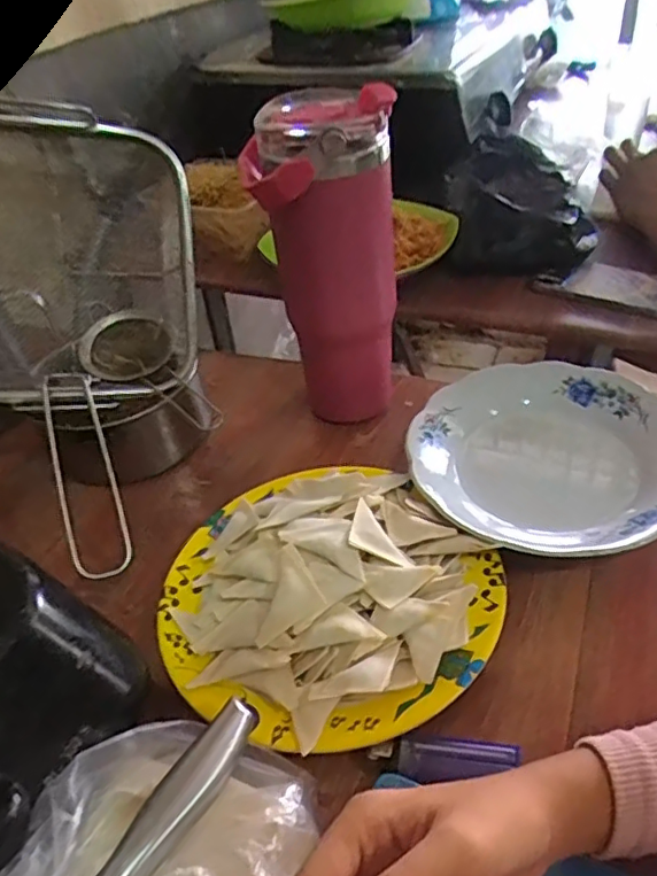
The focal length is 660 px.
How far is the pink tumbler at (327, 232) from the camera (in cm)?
50.7
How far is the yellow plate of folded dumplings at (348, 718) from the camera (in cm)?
41.9
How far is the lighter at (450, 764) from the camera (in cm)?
35.2
